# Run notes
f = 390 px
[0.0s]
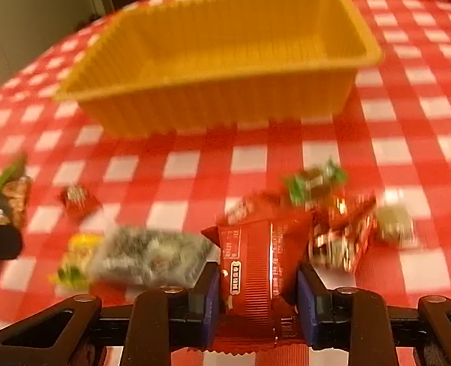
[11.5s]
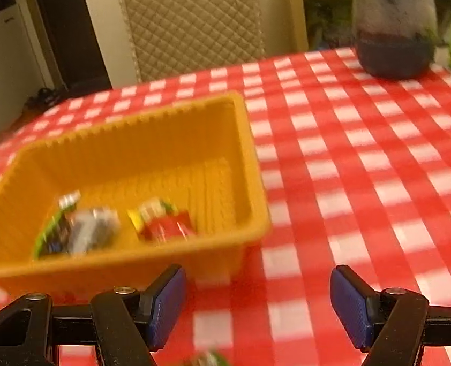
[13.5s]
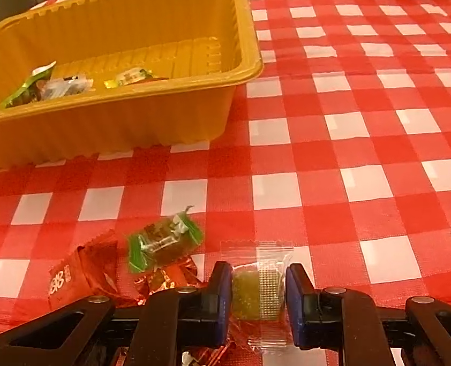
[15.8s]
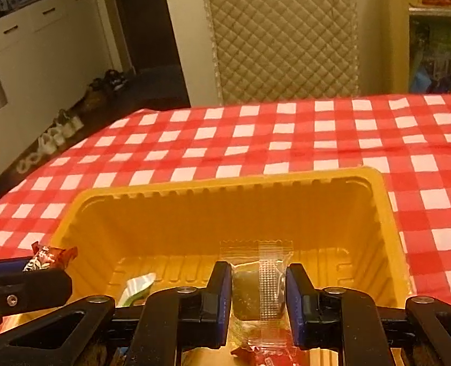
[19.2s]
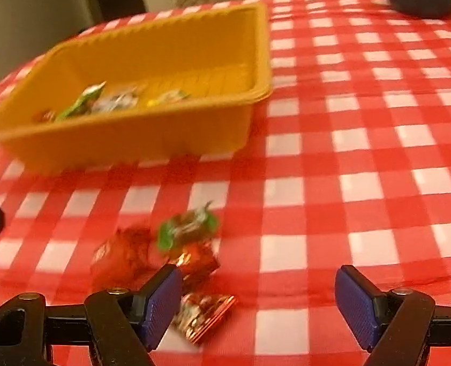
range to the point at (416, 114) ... 32 cm
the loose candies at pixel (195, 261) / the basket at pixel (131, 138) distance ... 14 cm
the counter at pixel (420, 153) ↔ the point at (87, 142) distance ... 27 cm
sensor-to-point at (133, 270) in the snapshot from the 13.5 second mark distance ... 20 cm
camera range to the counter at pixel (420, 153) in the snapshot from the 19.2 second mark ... 29 cm
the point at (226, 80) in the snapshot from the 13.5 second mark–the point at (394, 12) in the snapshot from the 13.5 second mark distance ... 31 cm
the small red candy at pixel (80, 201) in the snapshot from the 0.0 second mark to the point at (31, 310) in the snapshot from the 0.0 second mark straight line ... 9 cm
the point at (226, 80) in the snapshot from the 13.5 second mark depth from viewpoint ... 21 cm
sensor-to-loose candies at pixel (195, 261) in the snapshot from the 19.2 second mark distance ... 22 cm
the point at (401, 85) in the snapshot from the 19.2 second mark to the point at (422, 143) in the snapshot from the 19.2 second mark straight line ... 10 cm
